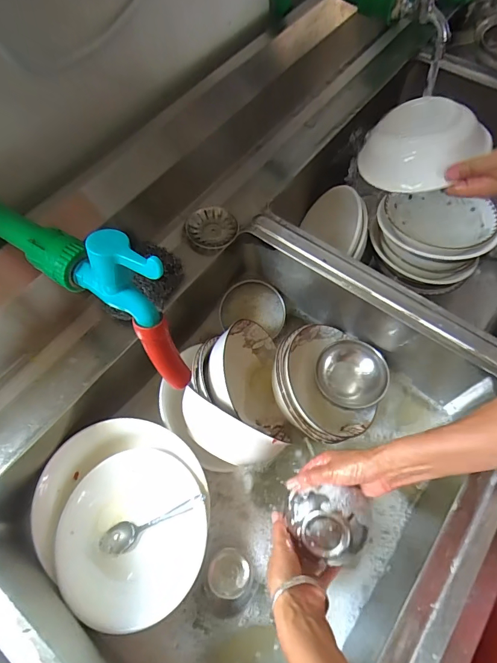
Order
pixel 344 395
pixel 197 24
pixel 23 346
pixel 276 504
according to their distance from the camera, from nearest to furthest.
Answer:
pixel 23 346 → pixel 276 504 → pixel 344 395 → pixel 197 24

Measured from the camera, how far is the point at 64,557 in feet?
1.625

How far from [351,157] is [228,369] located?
0.390 meters

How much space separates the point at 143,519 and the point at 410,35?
95.2 centimetres

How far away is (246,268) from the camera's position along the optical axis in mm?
658

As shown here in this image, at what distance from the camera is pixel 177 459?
51.0cm

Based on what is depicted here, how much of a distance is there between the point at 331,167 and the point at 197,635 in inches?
27.39

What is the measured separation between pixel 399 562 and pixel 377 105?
2.415 feet

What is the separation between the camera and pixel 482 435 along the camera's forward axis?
0.379 metres

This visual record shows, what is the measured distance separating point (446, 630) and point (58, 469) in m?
0.462

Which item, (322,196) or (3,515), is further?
(322,196)

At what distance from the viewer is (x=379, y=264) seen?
69.2cm

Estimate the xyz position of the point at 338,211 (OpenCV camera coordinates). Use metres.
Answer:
(0.159, -0.212, 0.689)

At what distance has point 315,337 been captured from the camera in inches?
24.59

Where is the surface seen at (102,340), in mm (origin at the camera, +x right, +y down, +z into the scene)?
(-179, 11, 491)

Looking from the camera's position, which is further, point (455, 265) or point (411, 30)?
point (411, 30)

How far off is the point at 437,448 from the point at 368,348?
211 millimetres

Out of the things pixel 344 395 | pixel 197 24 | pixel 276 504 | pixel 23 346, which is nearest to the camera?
pixel 23 346

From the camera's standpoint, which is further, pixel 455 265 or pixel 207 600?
pixel 455 265

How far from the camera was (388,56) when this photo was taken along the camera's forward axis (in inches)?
29.22

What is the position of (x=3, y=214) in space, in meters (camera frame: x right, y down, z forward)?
(-0.202, -0.097, 0.329)

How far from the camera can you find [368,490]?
47.5cm

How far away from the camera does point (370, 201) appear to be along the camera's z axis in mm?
818
